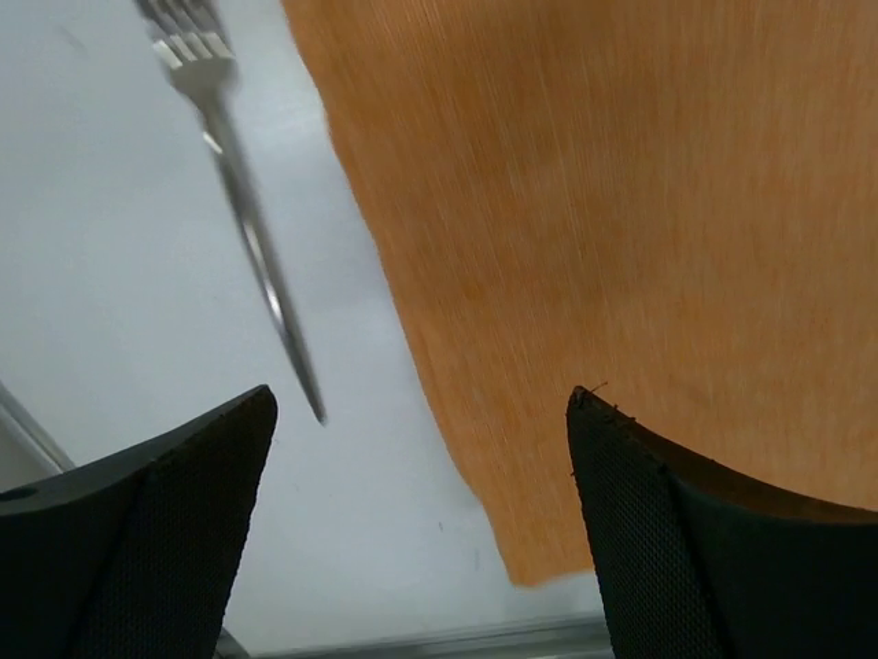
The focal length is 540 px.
Query: The silver fork within 300 mm of the fingers' ends? Write 1 for yes and 0 for no.
Result: 1
